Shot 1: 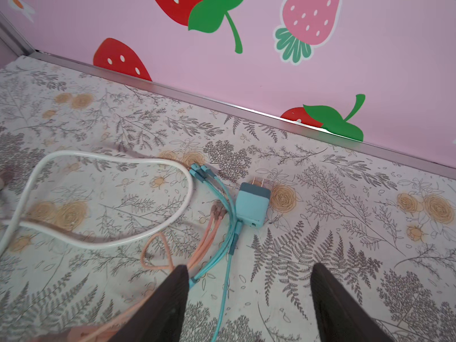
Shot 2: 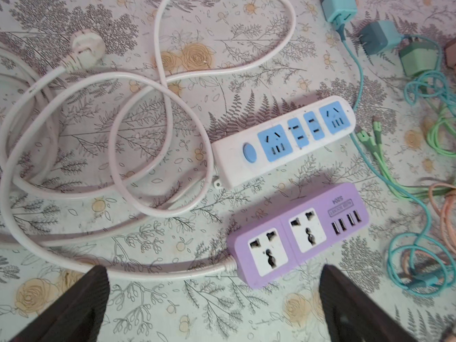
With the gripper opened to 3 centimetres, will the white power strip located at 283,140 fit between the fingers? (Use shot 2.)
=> No.
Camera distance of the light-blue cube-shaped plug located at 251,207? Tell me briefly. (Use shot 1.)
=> Roughly 23.9 centimetres from the viewpoint.
